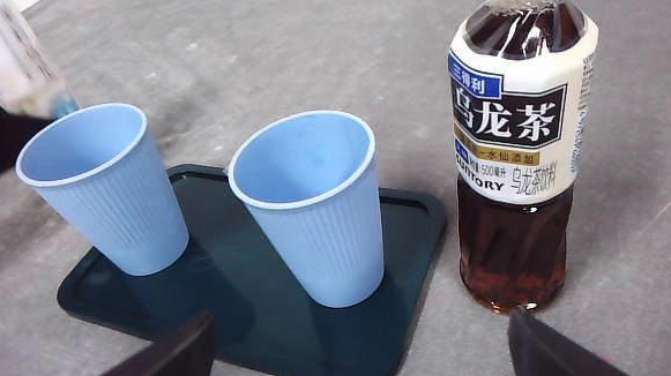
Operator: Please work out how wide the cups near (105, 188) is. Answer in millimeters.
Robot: 74
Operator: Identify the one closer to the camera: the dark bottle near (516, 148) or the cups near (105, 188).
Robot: dark bottle
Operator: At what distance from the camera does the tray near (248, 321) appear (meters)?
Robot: 0.339
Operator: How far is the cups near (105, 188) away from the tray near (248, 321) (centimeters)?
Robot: 12.1
